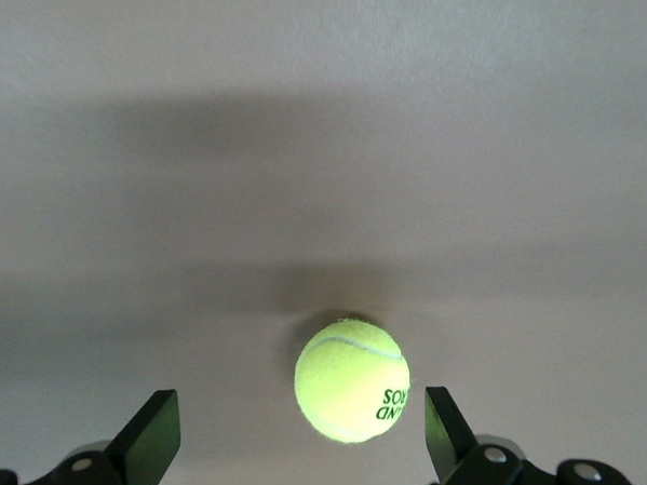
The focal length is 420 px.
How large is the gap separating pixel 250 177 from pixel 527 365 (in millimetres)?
222

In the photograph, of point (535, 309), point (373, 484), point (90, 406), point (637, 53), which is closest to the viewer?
point (637, 53)

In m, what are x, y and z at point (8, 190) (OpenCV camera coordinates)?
(-0.182, -0.030, 0.242)

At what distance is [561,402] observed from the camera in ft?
0.961

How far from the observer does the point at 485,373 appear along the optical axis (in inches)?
11.21

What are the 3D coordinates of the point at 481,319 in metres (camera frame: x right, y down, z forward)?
(0.103, 0.050, 0.270)

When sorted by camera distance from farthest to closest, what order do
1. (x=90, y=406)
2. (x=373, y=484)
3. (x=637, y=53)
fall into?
(x=373, y=484)
(x=90, y=406)
(x=637, y=53)

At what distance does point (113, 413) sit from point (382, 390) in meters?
0.202

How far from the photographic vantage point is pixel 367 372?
0.226 meters

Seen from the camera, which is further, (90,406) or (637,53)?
(90,406)

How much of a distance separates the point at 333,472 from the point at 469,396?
0.395 ft

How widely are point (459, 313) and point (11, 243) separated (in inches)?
11.07

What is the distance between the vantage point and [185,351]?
281mm

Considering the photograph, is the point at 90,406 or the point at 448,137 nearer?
the point at 448,137

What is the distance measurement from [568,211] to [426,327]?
11.1 centimetres

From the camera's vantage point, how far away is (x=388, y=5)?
20.6 centimetres

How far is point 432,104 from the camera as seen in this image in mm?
223

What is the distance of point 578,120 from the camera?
0.225m

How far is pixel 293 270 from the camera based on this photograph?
0.259 meters

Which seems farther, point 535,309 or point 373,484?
point 373,484

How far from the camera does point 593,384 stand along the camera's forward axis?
0.287 metres

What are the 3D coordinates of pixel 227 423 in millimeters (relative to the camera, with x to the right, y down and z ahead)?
(-70, 132, 303)

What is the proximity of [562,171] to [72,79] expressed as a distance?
27.2 centimetres
